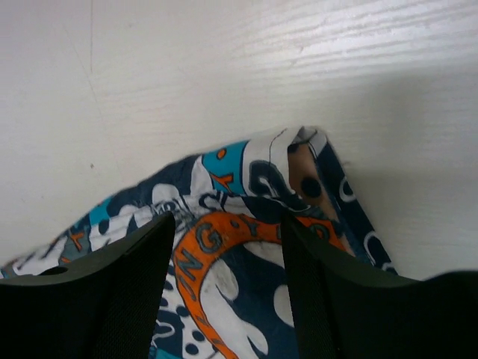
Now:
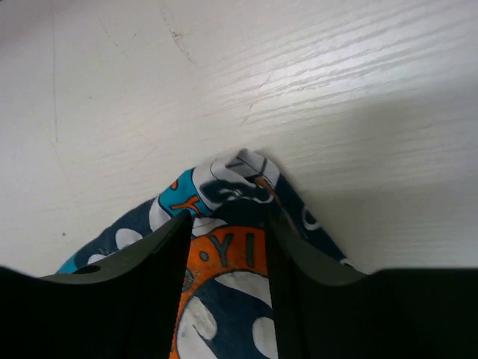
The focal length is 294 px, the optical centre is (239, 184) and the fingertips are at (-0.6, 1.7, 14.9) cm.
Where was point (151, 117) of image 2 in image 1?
[195, 51]
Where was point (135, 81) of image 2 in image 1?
[181, 10]
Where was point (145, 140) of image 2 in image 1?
[185, 76]
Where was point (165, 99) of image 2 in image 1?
[211, 34]
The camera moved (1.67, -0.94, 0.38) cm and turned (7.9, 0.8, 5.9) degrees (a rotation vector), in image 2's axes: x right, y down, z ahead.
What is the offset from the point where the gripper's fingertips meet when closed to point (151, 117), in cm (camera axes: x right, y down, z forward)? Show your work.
Same point in image 1: (195, 51)
Lens distortion: small
Without the rotation = (195, 51) rotated by (-7.9, -0.8, -5.9) degrees = (182, 102)
Parallax in x = 182 - 151 = 31 px
Pixels from centre = 182 - 239 = -57 px
Depth = (focal length * move right - pixels from centre * move ahead) / parallax = (294 * 1.67 - (-57) * 0.38) / 31 = (490.98 - (-21.66)) / 31 = 512.64 / 31 = 16.5 cm
Right of the camera = (x - centre x) * depth / focal length = (151 - 239) * 16.5 / 294 = -4.9 cm
Down from the camera = (y - centre y) * depth / focal length = (117 - 184) * 16.5 / 294 = -3.8 cm
From the fingertips = (right, down, depth) - fingertips = (-4.9, -3.8, 16.5) - (-0.6, 1.7, 14.9) = (-4.3, -5.5, 1.6) cm
Would closing now pinch that exact spot? no
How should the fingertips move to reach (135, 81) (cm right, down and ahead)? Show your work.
Same point in image 1: (181, 10)
Lens distortion: small
Without the rotation = (181, 10) rotated by (-7.9, -0.8, -5.9) degrees = (166, 67)
Parallax in x = 166 - 135 = 31 px
Pixels from centre = 166 - 239 = -73 px
Depth = (focal length * move right - pixels from centre * move ahead) / parallax = (294 * 1.67 - (-73) * 0.38) / 31 = (490.98 - (-27.74)) / 31 = 518.72 / 31 = 16.7 cm
Right of the camera = (x - centre x) * depth / focal length = (135 - 239) * 16.7 / 294 = -5.9 cm
Down from the camera = (y - centre y) * depth / focal length = (81 - 184) * 16.7 / 294 = -5.9 cm
From the fingertips = (right, down, depth) - fingertips = (-5.9, -5.9, 16.7) - (-0.6, 1.7, 14.9) = (-5.3, -7.6, 1.8) cm
Would closing now pinch that exact spot? no
